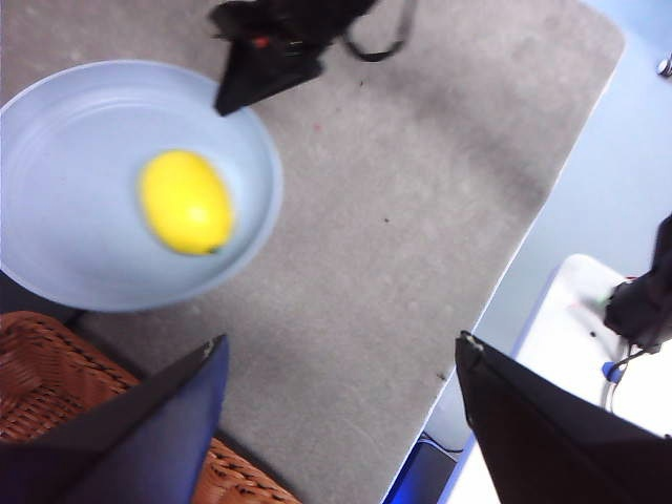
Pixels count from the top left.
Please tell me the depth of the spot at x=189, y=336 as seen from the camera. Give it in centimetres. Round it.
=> ~40 centimetres
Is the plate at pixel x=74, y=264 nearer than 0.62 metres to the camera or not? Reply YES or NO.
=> YES
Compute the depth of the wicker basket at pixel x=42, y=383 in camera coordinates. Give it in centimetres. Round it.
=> ~36 centimetres
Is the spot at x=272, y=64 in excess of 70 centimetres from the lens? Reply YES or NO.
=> NO
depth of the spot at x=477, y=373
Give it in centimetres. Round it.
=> ~11 centimetres
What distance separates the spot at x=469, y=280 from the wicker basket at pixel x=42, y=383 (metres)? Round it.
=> ~0.37 metres
